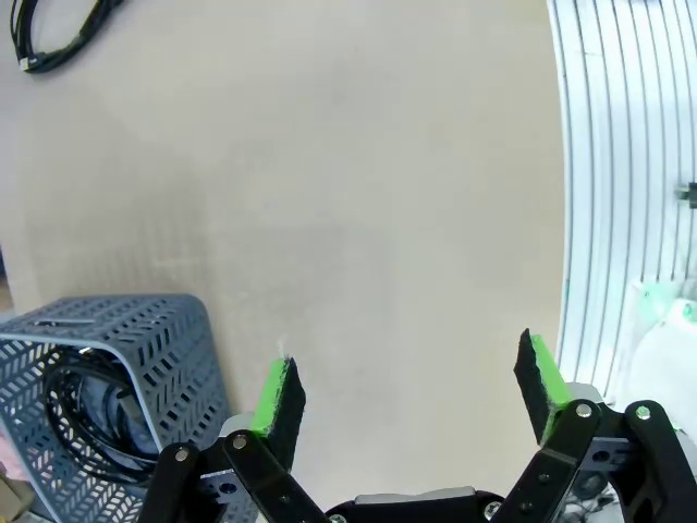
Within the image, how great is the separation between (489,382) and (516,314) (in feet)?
0.220

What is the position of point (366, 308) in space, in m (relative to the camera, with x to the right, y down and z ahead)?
(0.013, 0.033, 0.317)

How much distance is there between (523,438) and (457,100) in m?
0.312

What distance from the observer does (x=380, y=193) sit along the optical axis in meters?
0.292

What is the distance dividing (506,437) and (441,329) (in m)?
0.139

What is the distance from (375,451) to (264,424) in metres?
0.285

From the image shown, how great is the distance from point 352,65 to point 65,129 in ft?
0.930

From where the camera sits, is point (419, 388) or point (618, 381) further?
point (618, 381)

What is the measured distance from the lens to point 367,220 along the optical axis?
0.298 m

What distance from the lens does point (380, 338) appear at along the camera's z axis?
32.2cm

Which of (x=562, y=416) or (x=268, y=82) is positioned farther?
(x=268, y=82)

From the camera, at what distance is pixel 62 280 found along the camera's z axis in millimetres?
344

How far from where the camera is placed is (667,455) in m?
0.063

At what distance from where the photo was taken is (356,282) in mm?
312

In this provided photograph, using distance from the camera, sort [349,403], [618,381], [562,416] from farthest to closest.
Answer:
[618,381] > [349,403] > [562,416]

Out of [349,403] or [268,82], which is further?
[349,403]

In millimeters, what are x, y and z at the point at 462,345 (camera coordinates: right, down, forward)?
(94, 65, 318)

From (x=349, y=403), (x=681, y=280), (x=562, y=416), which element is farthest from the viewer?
(x=681, y=280)

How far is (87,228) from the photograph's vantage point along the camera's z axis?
0.325 m

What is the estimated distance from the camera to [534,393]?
0.111 meters

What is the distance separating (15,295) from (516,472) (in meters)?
0.611

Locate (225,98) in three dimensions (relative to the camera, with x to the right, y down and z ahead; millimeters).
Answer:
(-98, -134, 284)

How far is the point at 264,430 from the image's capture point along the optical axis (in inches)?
4.05
